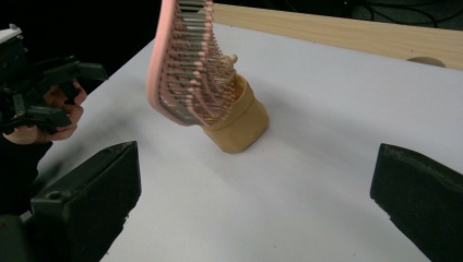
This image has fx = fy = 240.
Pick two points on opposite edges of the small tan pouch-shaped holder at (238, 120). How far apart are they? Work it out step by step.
Real size ≈ 7.8 cm
Edges: (220, 148), (254, 97)
Size in pixels = √((254 - 220)² + (148 - 97)²) = 61 px
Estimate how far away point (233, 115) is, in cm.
26.3
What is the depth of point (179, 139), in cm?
36.8
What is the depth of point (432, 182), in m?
0.064
